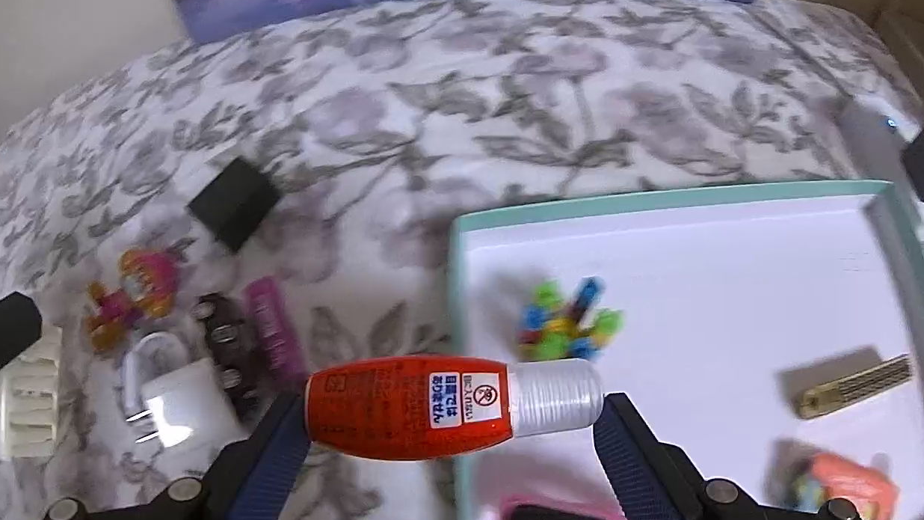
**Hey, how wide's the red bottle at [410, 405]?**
2.4 cm.

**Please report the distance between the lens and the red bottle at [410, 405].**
10.3 cm.

